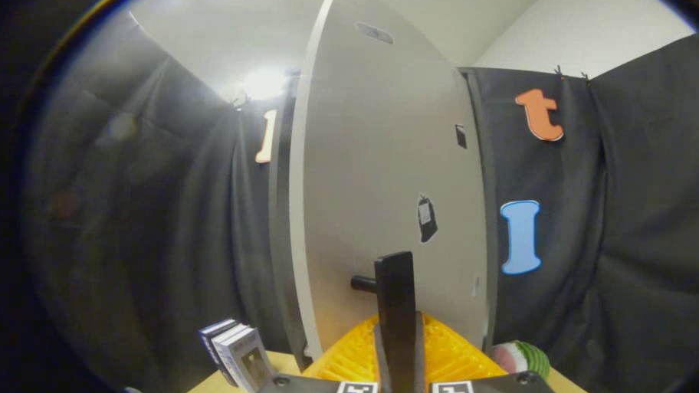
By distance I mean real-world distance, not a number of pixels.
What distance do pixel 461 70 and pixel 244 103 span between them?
1165 mm

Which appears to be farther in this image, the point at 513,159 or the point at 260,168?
the point at 260,168

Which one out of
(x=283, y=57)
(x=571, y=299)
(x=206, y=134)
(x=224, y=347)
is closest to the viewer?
(x=224, y=347)

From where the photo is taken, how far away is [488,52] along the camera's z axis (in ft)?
4.973

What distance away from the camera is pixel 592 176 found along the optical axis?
58.5 cm

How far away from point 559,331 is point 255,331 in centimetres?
112.0

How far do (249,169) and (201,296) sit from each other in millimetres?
624

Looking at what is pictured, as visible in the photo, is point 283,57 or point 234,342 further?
point 283,57

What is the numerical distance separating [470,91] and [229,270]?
1059mm

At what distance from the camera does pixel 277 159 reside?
0.356m

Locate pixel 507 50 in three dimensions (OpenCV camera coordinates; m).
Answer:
(1.030, -1.258, 1.247)

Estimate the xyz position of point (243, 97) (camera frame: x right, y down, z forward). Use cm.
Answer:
(-60.8, -61.0, 118.9)

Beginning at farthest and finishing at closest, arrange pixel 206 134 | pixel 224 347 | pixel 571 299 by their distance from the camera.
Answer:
pixel 206 134 → pixel 571 299 → pixel 224 347

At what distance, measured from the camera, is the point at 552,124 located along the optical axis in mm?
666

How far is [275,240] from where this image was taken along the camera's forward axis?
0.351 metres

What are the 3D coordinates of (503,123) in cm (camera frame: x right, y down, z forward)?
(53.0, -31.4, 73.9)

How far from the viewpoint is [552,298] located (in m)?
0.610

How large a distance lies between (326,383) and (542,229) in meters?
0.889

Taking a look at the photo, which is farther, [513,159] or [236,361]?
[513,159]

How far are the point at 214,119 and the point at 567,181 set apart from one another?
57.25 inches

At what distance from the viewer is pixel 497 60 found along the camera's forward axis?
4.644ft

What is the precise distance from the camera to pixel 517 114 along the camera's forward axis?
2.367 ft

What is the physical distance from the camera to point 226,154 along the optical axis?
103.9cm
